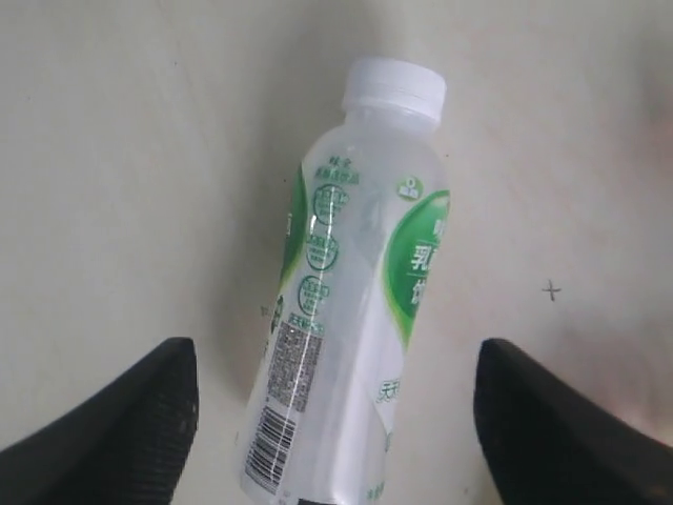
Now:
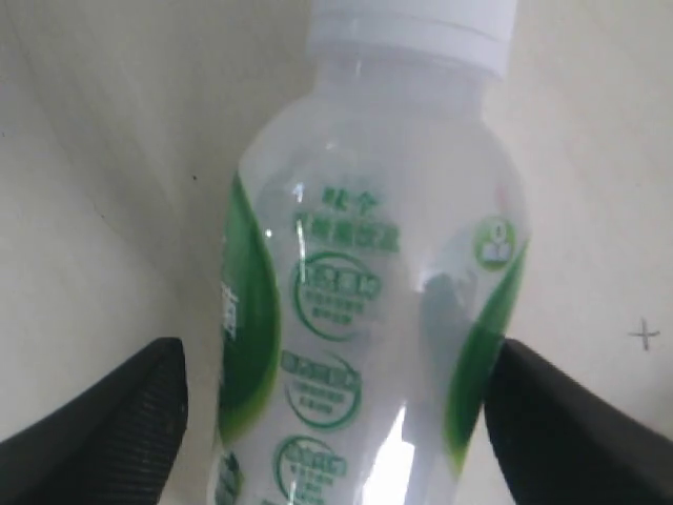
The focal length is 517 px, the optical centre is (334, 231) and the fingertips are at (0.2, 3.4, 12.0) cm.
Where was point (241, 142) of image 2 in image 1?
[305, 149]
